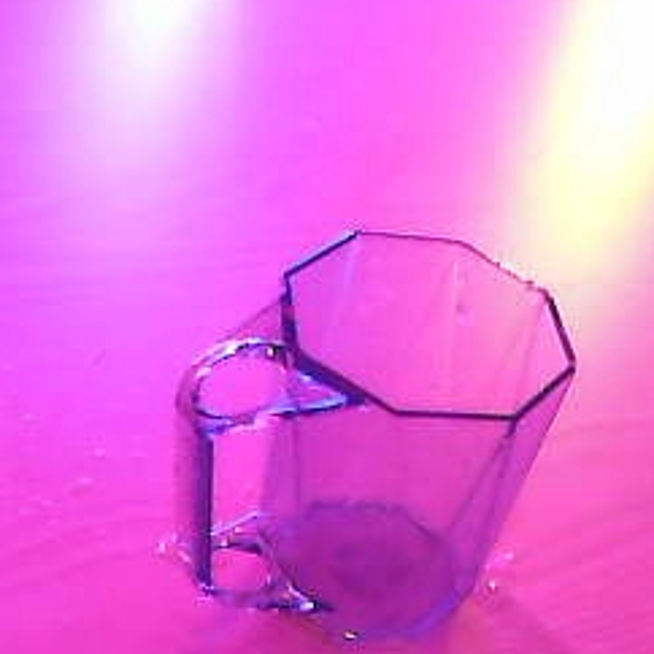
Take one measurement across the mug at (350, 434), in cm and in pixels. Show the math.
Physical size ~ 12.4 cm
Edge pixels: (268, 606), (444, 238)
Apparent size = sqrt((444 - 268)**2 + (606 - 238)**2) = 408 px
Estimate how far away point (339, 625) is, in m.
0.38
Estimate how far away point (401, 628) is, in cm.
38.1
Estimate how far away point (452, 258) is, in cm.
36.6
